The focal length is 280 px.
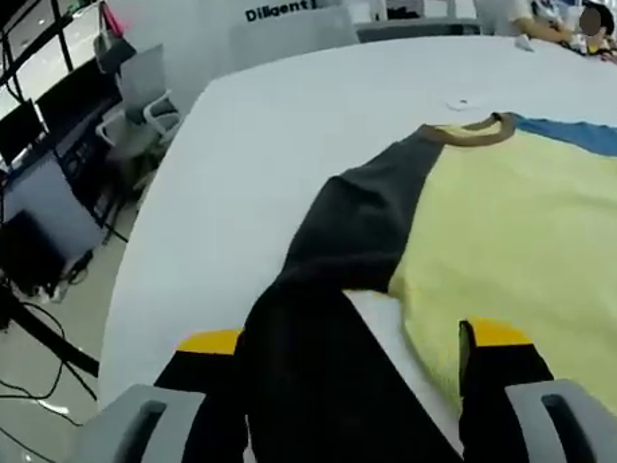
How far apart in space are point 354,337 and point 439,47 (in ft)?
2.70

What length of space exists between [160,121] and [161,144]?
6.22 inches

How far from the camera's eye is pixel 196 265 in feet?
0.79

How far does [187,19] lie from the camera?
1627mm

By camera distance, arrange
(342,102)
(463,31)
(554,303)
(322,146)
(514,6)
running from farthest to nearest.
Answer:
1. (463,31)
2. (514,6)
3. (342,102)
4. (322,146)
5. (554,303)

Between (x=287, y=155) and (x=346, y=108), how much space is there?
142mm

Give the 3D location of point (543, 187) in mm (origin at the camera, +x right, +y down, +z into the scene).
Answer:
(222, -36, 200)

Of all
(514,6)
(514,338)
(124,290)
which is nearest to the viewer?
(514,338)

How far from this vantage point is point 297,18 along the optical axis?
774 millimetres

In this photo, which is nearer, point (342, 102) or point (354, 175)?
point (354, 175)

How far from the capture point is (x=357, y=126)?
0.35 metres

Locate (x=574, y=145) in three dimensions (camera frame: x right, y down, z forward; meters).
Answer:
(0.330, -0.098, 0.225)

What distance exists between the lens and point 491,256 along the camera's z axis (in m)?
0.17

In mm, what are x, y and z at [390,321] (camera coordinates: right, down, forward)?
(50, 58, 169)

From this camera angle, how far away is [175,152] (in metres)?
0.43

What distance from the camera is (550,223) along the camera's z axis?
0.17 meters

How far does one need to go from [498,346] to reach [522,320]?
0.309 ft

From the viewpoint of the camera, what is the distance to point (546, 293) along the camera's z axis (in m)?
0.14

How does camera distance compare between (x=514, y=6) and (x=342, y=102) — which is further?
(x=514, y=6)

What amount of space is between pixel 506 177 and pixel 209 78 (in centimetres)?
244.3

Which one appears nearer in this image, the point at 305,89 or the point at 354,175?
the point at 354,175

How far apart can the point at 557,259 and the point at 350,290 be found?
0.524 feet

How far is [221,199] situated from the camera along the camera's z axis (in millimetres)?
302
